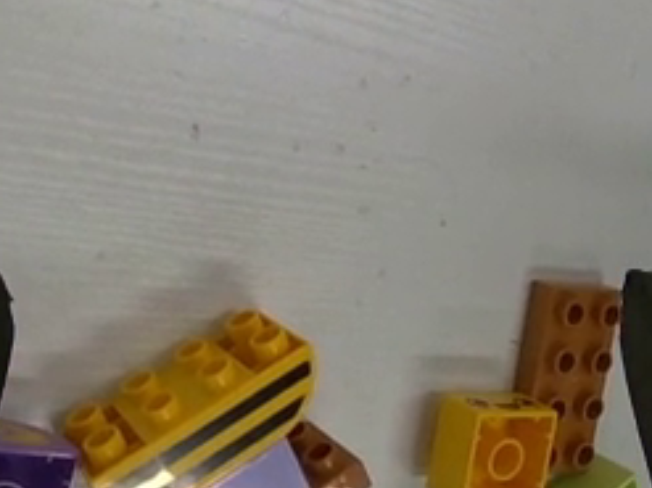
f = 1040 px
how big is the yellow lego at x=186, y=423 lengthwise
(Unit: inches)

It comes to about 2.4in.

